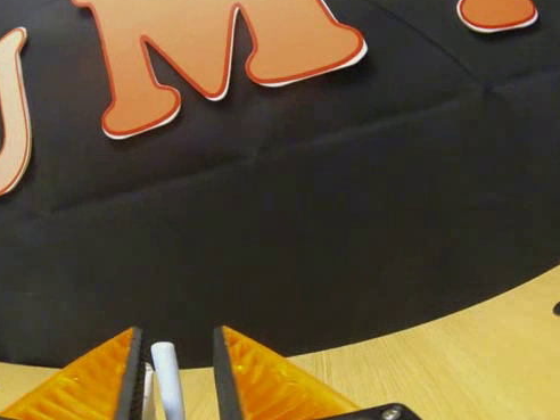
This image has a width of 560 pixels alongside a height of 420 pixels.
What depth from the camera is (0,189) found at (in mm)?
495

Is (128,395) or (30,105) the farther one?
(30,105)

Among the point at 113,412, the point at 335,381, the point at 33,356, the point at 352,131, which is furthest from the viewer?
the point at 33,356

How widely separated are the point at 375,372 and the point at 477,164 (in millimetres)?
288

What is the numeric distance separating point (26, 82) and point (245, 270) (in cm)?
48.8

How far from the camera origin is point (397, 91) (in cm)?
39.8

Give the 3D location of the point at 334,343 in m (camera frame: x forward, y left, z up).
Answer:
(0.450, -0.081, -0.196)

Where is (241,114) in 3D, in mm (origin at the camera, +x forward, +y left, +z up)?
(427, 43, 130)

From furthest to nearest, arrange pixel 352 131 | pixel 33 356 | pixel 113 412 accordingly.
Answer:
pixel 33 356 > pixel 352 131 > pixel 113 412

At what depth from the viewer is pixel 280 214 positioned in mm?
438

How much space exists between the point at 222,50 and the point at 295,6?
11.6 centimetres

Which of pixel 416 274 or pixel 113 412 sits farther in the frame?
pixel 416 274

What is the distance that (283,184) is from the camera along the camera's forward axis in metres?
0.433

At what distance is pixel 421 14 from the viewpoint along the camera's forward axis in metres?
0.374

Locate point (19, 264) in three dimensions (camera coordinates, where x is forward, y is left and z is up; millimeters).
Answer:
(500, 430, -119)

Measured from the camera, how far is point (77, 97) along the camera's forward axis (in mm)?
450

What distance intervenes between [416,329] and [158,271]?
35.5 centimetres

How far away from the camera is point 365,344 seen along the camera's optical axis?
1.427ft

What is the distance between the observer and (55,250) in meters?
0.484

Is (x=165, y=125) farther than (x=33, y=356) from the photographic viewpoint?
No

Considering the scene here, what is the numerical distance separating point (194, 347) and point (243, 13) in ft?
1.679

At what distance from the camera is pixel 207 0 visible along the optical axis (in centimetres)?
40.0

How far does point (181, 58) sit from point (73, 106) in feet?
0.617
